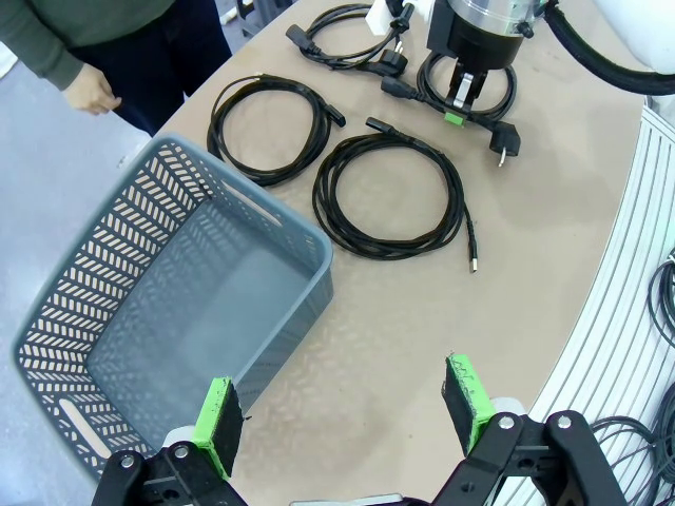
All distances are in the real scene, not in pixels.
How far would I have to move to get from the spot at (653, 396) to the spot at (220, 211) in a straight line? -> 73.0 centimetres
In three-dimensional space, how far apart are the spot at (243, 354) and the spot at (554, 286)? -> 35.4 centimetres
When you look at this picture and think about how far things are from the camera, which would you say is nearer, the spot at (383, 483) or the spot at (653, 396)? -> the spot at (383, 483)
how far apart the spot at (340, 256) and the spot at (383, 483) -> 24.9 centimetres
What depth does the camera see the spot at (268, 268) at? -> 41.9 centimetres
